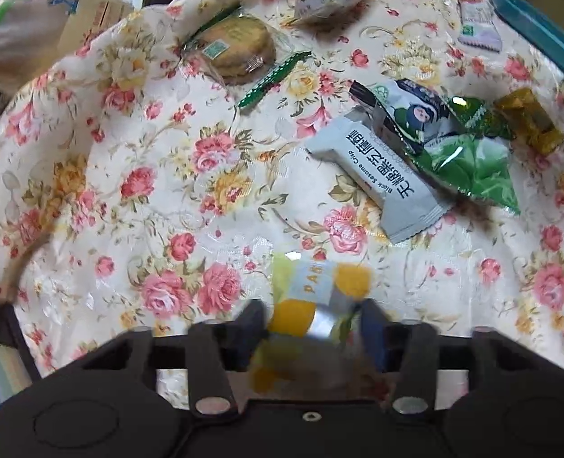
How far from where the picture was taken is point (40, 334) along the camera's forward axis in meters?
0.188

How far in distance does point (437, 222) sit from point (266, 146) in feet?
0.366

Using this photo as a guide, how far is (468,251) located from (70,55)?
11.06 inches

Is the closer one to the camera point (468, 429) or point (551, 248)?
point (468, 429)

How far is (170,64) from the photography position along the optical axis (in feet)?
0.727

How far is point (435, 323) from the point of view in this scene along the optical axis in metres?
0.158

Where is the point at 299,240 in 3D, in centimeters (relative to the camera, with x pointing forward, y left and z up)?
(18.2, -0.9, -0.6)

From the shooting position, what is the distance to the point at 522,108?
0.171 meters

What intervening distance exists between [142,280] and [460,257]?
0.184m

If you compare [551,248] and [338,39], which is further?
[338,39]

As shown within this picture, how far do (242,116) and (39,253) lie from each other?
0.581 feet

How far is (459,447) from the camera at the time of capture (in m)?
0.043

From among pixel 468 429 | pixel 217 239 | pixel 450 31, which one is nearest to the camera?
pixel 468 429

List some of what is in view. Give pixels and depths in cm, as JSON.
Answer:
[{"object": "grey sesame crisp bar", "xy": [378, 174], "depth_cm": 16.6}, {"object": "green packet", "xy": [468, 156], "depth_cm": 14.9}, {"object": "round biscuit", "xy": [238, 44], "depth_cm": 20.3}]

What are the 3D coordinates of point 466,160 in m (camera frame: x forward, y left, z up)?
(0.149, -0.093, 0.035)

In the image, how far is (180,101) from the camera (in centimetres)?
22.3

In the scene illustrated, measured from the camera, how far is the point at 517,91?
17.9cm

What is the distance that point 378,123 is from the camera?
0.557ft
